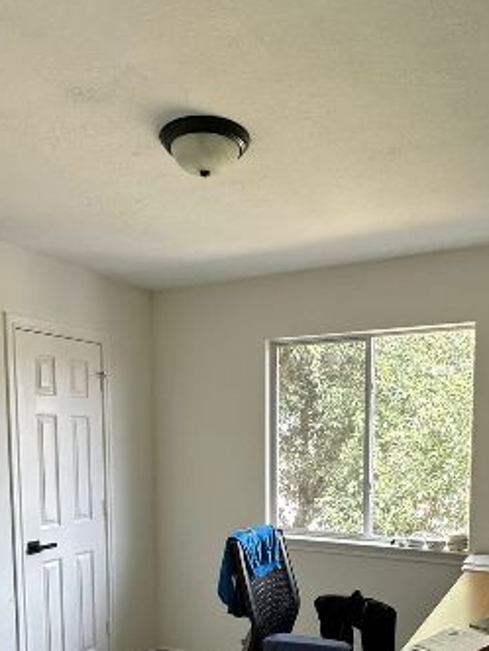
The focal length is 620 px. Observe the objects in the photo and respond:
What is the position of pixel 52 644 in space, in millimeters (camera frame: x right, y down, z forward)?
(-1106, 1812, 3219)

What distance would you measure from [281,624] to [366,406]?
1.54 metres

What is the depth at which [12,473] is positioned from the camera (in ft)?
10.4

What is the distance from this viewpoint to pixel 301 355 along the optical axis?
157 inches

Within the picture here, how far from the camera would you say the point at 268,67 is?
1916mm

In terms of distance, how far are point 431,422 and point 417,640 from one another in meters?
1.82

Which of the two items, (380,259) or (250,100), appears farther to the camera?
(380,259)

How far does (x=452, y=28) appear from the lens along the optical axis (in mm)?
1735

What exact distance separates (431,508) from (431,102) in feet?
7.30

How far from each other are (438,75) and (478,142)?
0.46 m

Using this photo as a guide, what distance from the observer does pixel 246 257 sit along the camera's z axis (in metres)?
3.67

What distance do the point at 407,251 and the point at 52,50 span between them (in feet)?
7.36

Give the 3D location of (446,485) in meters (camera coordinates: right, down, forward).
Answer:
(1.16, 0.92, 3.40)

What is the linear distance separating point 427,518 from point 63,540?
2.12 m

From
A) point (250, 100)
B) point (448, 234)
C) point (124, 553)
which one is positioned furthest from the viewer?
point (124, 553)

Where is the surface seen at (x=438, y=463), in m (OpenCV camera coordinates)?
(1.11, 0.80, 3.44)

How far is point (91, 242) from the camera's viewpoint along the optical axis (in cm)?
339

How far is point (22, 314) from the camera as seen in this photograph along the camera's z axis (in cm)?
341

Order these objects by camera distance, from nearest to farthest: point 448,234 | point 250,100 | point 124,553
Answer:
point 250,100
point 448,234
point 124,553

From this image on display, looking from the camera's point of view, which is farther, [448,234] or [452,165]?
[448,234]

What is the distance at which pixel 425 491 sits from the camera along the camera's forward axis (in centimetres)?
346

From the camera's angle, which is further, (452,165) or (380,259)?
(380,259)

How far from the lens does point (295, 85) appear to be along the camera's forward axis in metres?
1.99
